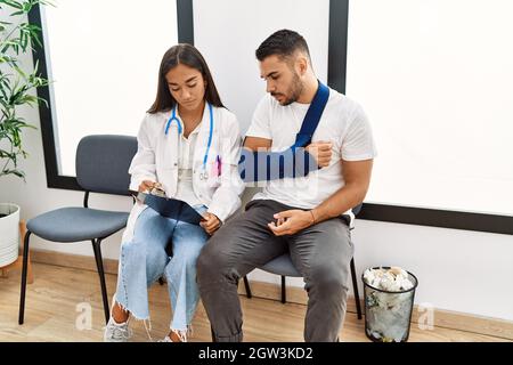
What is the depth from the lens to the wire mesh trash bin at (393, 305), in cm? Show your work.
Edges: (390, 267), (390, 342)
Real size parallel to the image plane ≈ 31.1 cm
Size in pixels = 342 - 267 = 75 px
Focal length ≈ 470 px
Depth = focal length * real size / size in pixels = 470 * 31.1 / 75 = 194.9 cm
